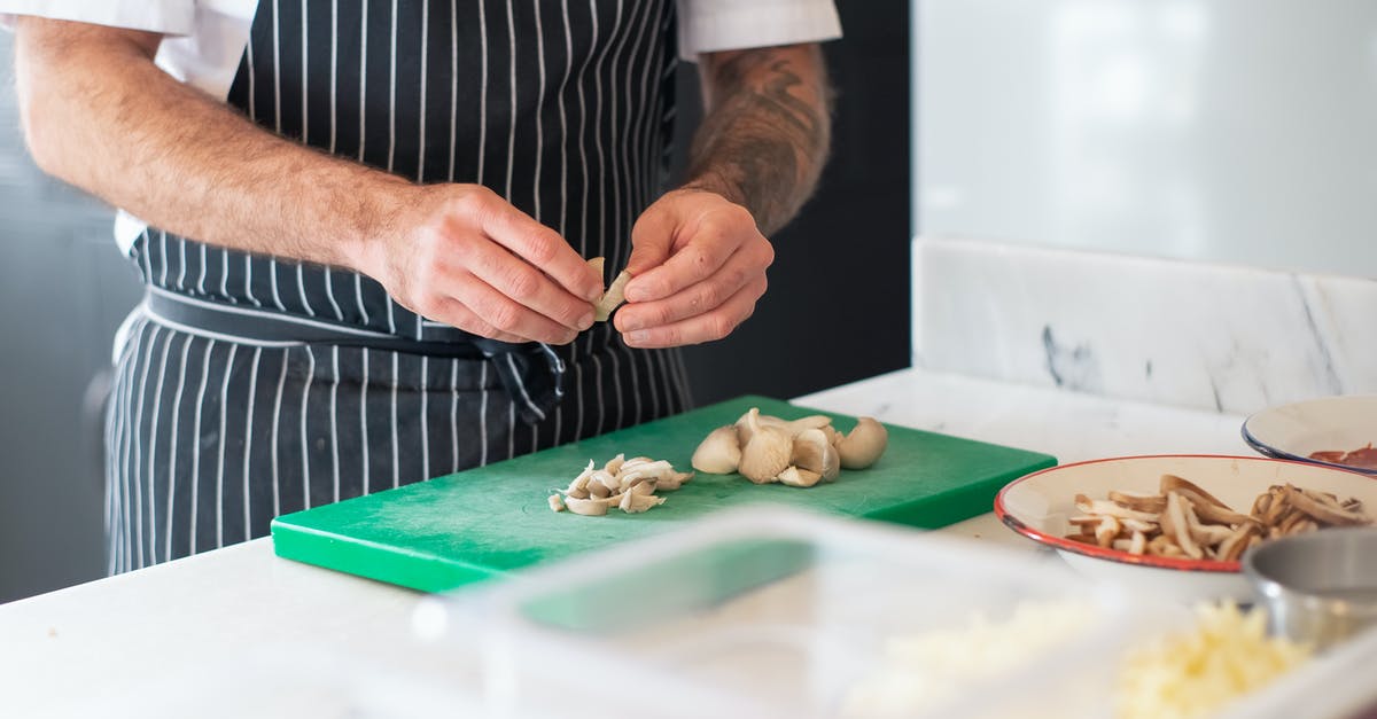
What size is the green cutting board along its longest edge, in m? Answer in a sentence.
At full length, the green cutting board measures close to 0.45 m.
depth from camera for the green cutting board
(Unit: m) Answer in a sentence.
The camera depth at the green cutting board is 1.32 m.
